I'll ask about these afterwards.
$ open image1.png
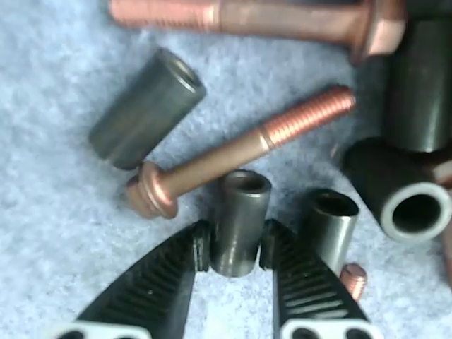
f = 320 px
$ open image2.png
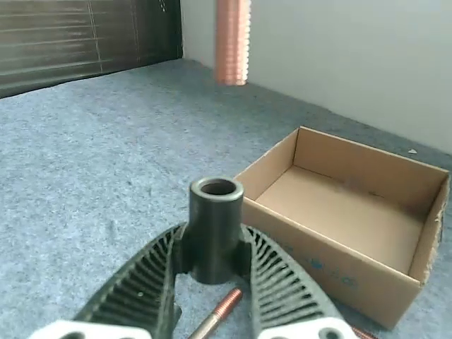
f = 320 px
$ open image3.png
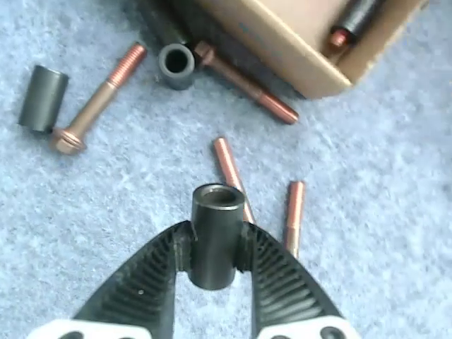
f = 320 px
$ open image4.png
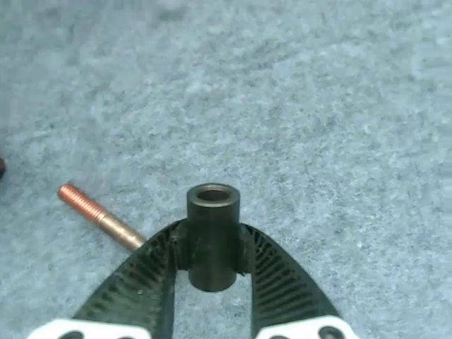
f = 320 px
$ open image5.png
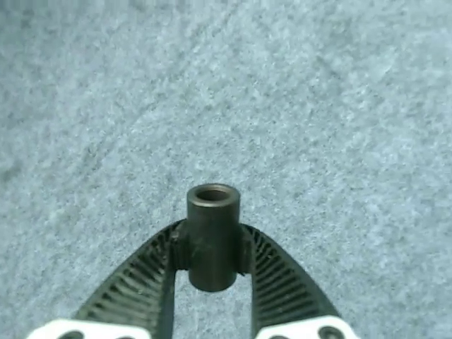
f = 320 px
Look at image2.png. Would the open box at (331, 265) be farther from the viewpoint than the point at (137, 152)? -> Nope.
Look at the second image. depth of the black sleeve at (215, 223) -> About 10.2 cm.
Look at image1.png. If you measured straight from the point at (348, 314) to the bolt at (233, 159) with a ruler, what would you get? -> About 5.2 cm.
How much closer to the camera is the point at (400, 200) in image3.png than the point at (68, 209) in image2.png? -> 9.8 cm.
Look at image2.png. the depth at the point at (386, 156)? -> About 31.3 cm.
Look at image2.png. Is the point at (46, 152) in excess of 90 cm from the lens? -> Nope.
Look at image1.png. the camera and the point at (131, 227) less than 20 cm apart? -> Yep.
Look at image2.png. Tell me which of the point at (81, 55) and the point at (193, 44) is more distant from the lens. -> The point at (193, 44).
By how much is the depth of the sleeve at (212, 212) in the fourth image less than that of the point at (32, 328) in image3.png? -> 8.9 cm.
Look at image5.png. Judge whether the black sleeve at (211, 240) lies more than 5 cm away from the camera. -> Yep.
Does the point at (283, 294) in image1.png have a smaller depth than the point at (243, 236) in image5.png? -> Yep.
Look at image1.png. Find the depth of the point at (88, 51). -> About 9.3 cm.
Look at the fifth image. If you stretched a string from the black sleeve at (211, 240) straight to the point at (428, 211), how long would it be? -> About 11.6 cm.
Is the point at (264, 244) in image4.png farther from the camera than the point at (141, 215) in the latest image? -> Nope.
